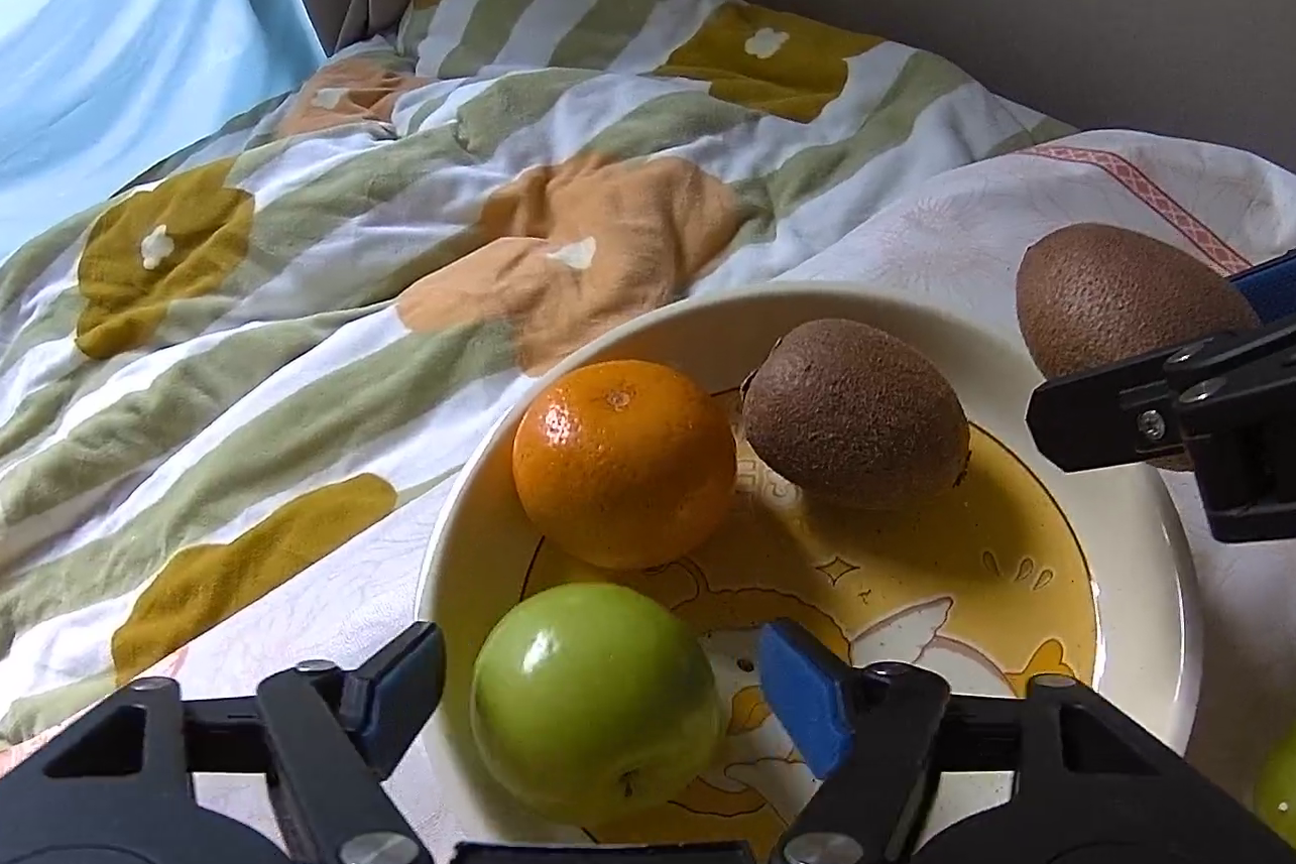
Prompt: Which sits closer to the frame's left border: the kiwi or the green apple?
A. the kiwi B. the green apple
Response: B

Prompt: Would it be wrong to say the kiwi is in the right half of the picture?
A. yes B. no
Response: B

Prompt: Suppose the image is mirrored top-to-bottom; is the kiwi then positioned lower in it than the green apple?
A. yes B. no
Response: A

